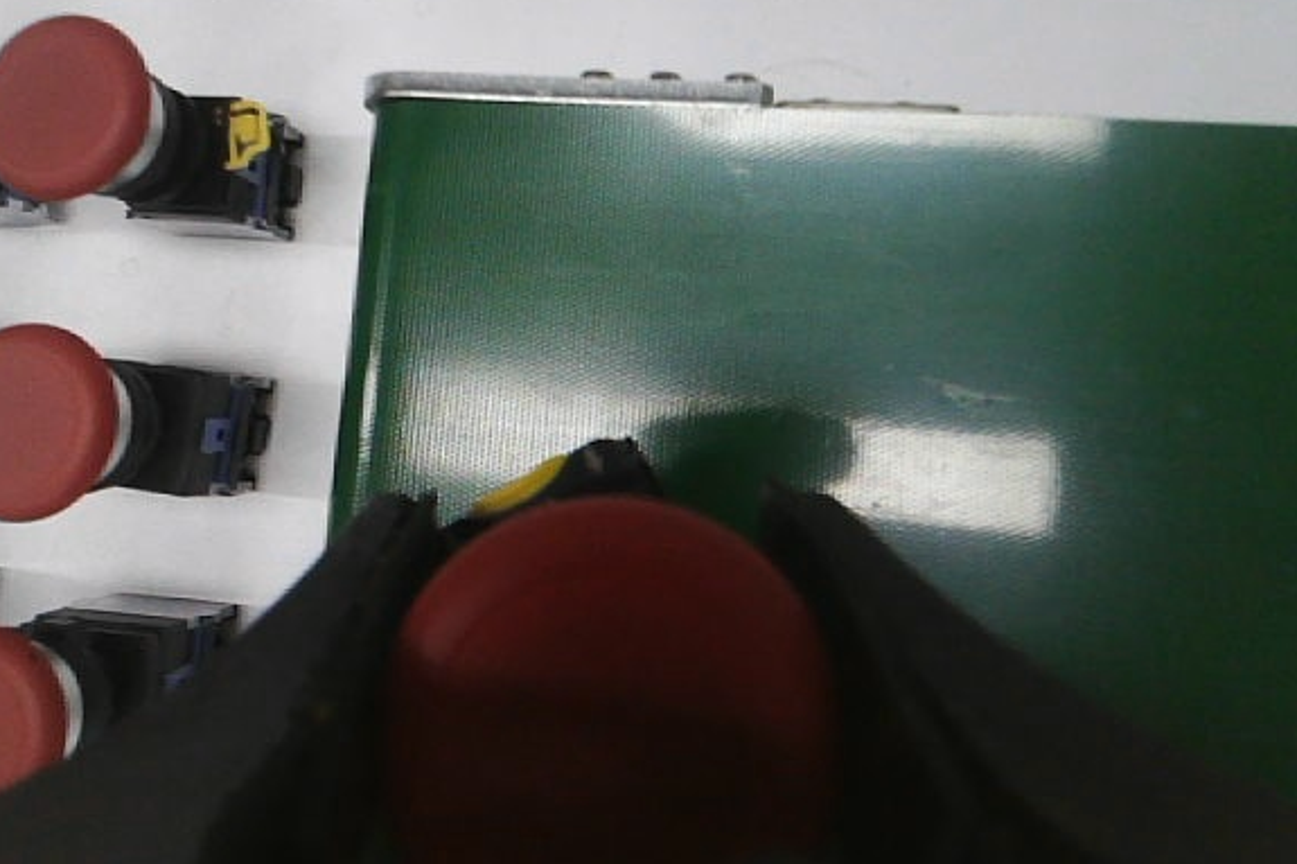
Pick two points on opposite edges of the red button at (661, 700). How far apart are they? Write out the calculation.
True span ≈ 3.8 cm
Opposite edges: (389, 700), (831, 700)
Span in the image = 831 − 389 = 442 px
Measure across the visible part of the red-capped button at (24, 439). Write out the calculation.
True span ≈ 3.7 cm
Opposite edges: (24, 325), (24, 519)
Span in the image = 519 − 325 = 194 px
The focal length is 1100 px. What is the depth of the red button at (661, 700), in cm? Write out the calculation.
Distance from the camera = focal length × true span ÷ span in the image = 1100 × 3.8 ÷ 442 = 9.5 cm
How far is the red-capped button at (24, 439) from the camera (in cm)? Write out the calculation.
Distance from the camera = focal length × true span ÷ span in the image = 1100 × 3.7 ÷ 194 = 21.0 cm
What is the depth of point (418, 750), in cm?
9.4
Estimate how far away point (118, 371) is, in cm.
23.4
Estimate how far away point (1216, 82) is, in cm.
25.9
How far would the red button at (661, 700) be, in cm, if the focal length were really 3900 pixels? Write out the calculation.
Distance from the camera = focal length × true span ÷ span in the image = 3900 × 3.8 ÷ 442 = 33.5 cm
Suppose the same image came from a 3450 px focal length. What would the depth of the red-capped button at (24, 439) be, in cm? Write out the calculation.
Distance from the camera = focal length × true span ÷ span in the image = 3450 × 3.7 ÷ 194 = 65.8 cm
